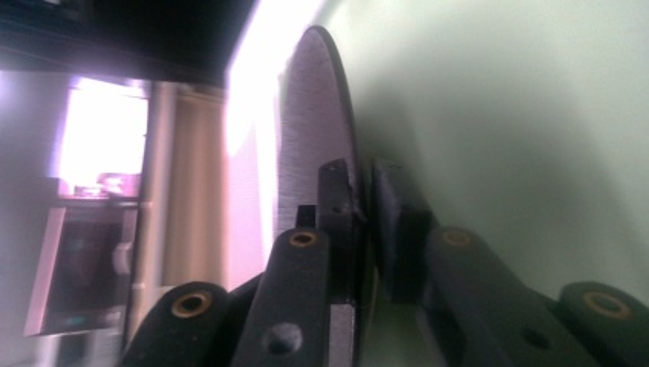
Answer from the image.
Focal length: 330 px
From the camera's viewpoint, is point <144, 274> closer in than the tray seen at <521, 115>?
No.
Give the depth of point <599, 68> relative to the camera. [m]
Approx. 0.107 m.
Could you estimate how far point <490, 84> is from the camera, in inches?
Approx. 5.5 in.
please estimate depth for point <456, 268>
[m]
Approx. 0.066 m.
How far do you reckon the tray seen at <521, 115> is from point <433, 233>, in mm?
Approx. 80 mm.
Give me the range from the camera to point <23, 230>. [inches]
Approx. 52.9 in.
